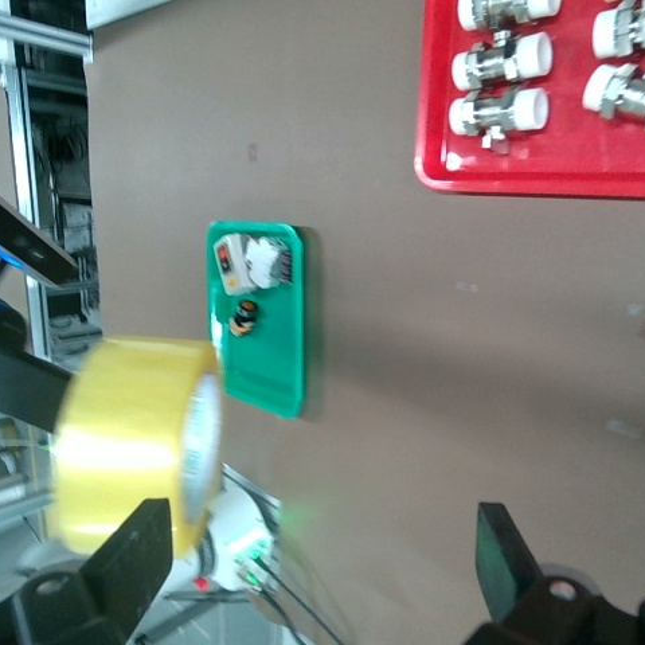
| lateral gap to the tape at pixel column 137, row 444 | left 8.8 centimeters |
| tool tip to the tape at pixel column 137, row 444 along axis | 6.5 centimeters |
